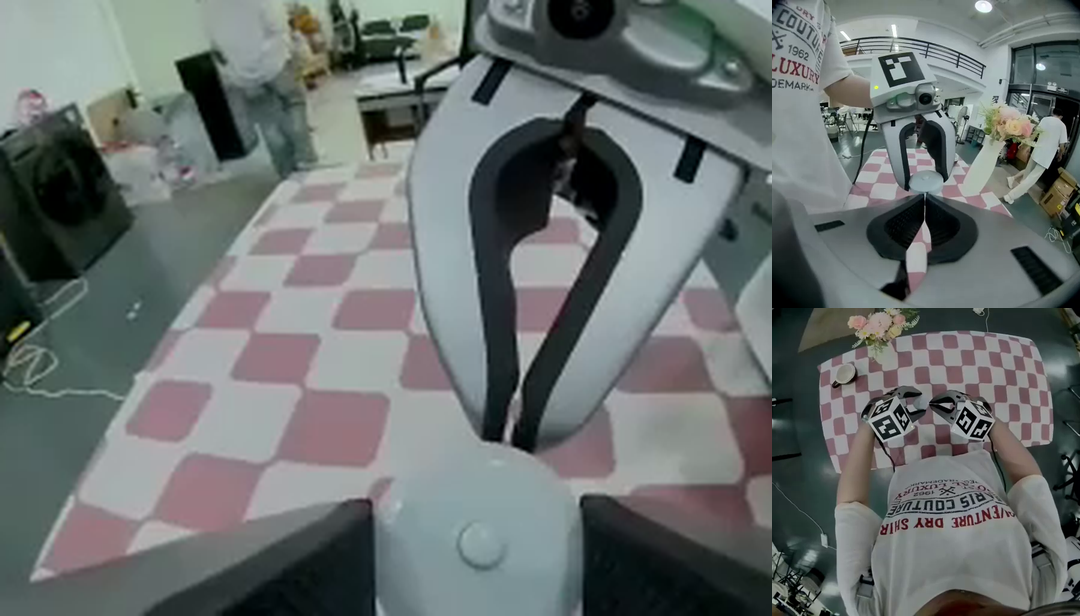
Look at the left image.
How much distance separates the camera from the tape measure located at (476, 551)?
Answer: It's 0.088 m away.
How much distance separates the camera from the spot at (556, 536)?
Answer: It's 0.088 m away.
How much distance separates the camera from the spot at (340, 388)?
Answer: It's 0.396 m away.
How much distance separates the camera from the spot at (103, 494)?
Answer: It's 0.364 m away.
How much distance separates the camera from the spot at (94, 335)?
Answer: It's 2.044 m away.
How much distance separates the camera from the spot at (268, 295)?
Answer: It's 0.527 m away.
